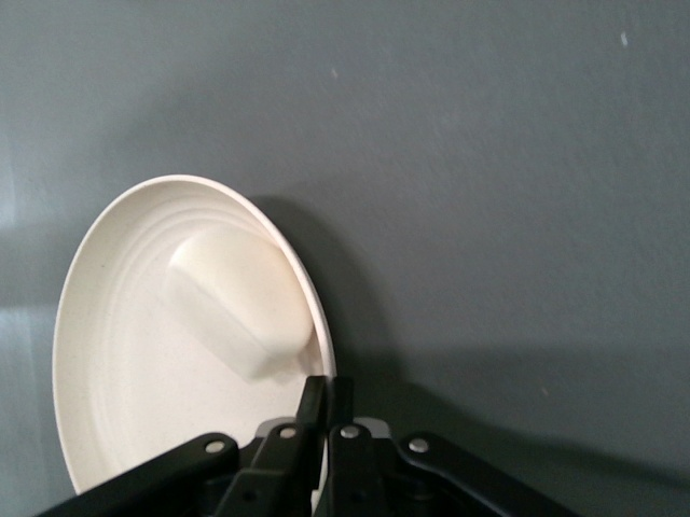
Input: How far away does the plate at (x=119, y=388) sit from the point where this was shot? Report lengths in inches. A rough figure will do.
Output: 10
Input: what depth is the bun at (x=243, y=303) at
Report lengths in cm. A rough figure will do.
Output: 16
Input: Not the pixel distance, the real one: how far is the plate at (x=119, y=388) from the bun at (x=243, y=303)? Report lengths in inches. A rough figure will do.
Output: 6
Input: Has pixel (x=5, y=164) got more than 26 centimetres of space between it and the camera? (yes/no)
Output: yes
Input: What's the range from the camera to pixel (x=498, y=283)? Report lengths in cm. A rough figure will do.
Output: 15
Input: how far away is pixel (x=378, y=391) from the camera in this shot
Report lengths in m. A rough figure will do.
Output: 0.18
